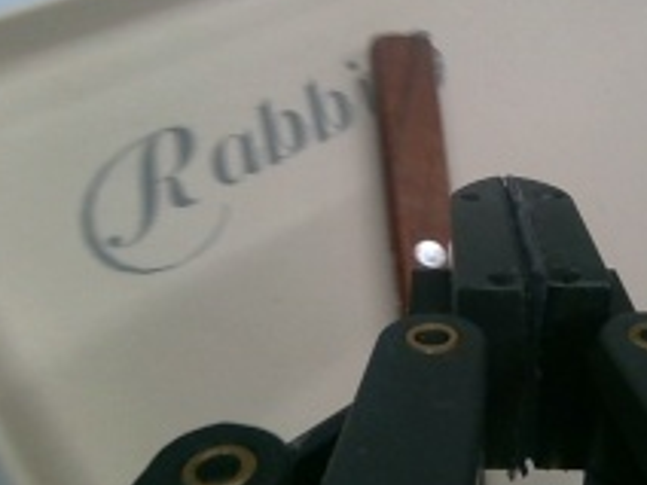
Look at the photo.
distance from the surface at [444, 126] to the surface at [376, 86] is roughly 2.0 cm
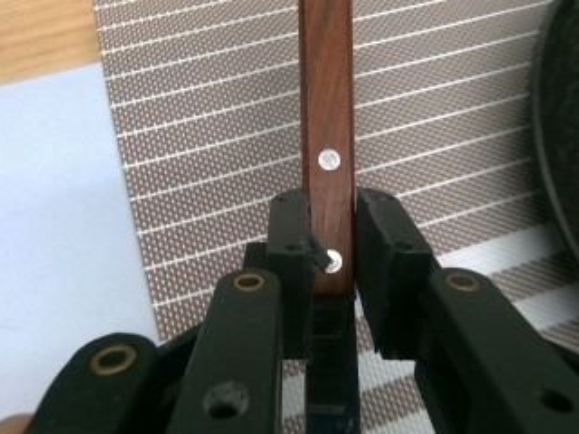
distance from the surface at [53, 93] to the surface at [20, 254] is roughly 6.3 cm
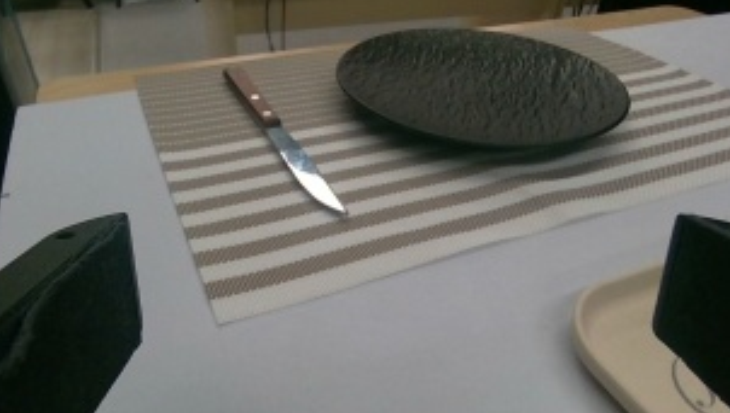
distance from the surface at [409, 399] to the surface at [453, 56] is roughly 32.7 cm
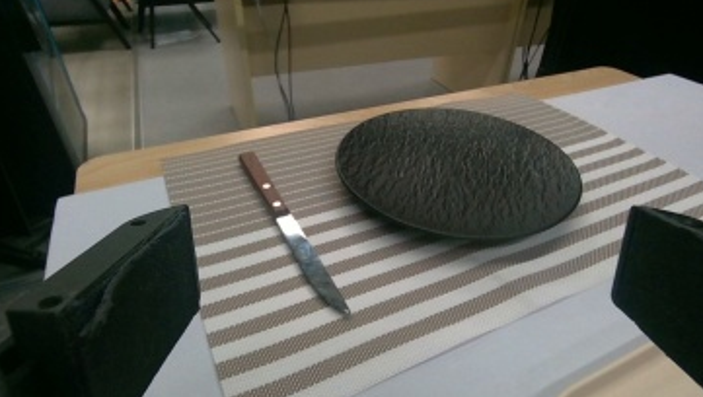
distance from the surface at [666, 298] to the surface at [41, 53] is roughly 150.1 cm
